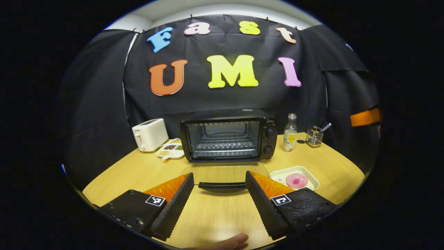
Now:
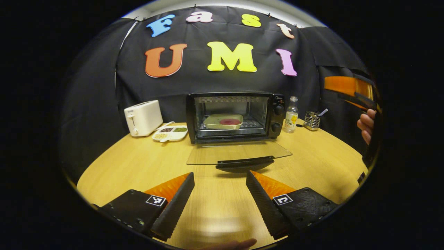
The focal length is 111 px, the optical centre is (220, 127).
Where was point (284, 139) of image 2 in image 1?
[280, 159]
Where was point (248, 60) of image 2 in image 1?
[249, 74]
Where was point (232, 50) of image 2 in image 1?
[232, 64]
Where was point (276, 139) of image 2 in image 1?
[270, 159]
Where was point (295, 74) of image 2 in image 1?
[299, 84]
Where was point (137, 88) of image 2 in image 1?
[144, 105]
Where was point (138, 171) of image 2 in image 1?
[142, 182]
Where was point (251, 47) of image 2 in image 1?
[251, 58]
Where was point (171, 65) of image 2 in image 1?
[174, 82]
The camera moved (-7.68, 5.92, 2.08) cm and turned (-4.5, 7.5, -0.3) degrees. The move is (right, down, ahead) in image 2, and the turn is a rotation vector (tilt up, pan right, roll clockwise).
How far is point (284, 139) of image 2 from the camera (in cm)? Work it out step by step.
In image 1: (280, 159)
Lens distortion: too large to triangulate
Depth by eye ≈ 38.3 cm
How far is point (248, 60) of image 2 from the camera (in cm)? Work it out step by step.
In image 1: (249, 74)
Lens distortion: too large to triangulate
Depth by eye ≈ 58.9 cm
